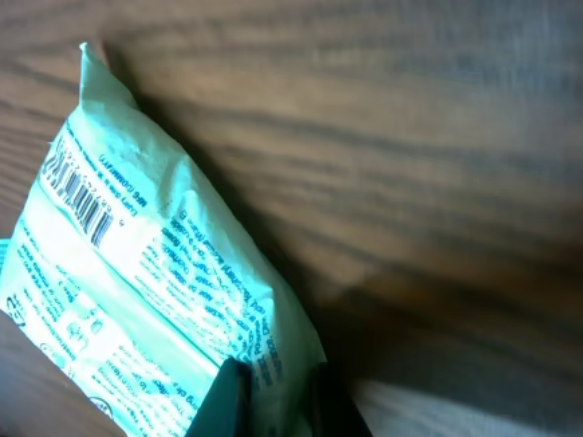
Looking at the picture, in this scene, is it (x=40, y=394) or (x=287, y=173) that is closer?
(x=287, y=173)

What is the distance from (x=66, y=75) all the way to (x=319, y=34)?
79 mm

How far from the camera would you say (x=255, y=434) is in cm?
6.2

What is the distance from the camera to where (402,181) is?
73mm

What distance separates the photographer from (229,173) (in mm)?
96

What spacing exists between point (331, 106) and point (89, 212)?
0.060 meters

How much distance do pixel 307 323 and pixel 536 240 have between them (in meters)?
0.048

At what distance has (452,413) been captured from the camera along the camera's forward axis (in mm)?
87

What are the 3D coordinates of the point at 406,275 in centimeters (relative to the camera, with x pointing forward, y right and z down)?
(8.0, 2.1, 1.1)

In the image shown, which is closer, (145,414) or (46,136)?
(145,414)

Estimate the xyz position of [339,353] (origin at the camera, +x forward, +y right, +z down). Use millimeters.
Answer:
(99, 11, 31)

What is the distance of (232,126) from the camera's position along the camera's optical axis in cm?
9.0

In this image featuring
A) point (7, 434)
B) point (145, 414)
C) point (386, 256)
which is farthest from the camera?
point (7, 434)

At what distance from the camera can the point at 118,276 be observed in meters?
0.100

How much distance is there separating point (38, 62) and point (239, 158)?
73 mm

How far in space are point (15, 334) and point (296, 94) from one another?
0.814ft

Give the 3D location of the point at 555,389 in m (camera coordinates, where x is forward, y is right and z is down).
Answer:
(0.072, 0.045, 0.029)

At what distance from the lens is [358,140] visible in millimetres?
75

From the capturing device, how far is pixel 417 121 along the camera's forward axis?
0.222 feet

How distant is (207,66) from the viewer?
3.44 inches

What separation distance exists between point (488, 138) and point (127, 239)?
0.238ft

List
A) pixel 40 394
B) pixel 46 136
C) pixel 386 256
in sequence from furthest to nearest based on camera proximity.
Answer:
1. pixel 40 394
2. pixel 46 136
3. pixel 386 256

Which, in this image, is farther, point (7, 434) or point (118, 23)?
point (7, 434)
